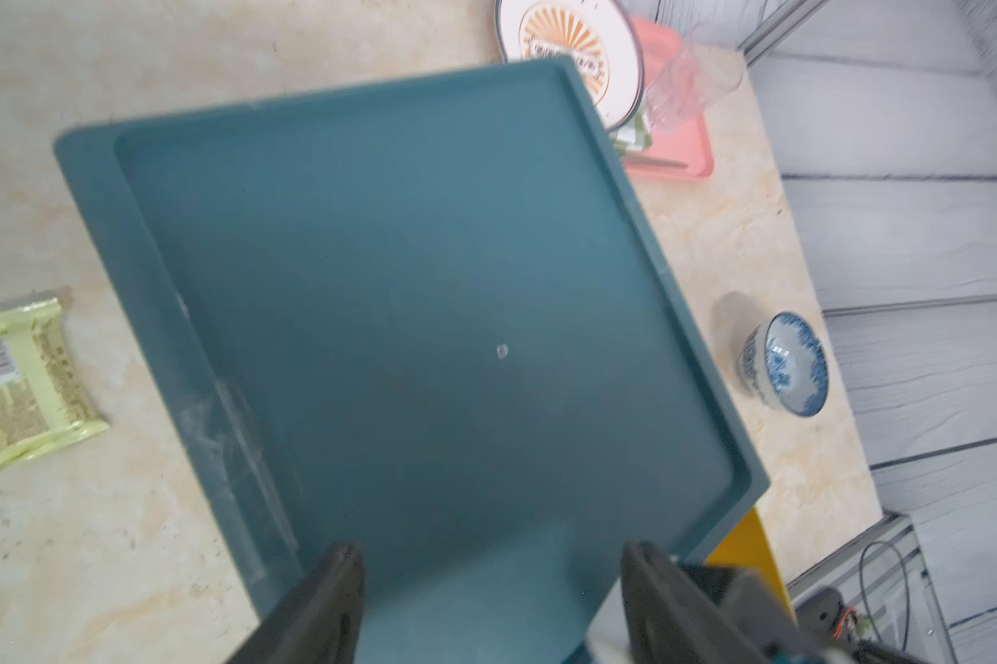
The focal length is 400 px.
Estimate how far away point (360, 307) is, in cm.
12.4
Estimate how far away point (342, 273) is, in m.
0.12
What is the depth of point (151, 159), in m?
0.11
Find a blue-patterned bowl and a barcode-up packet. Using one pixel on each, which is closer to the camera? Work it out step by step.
Blue-patterned bowl: pixel (782, 361), depth ≈ 51.2 cm
Barcode-up packet: pixel (40, 412), depth ≈ 24.5 cm
Compare the depths: 24.5 < 51.2
Closer: barcode-up packet
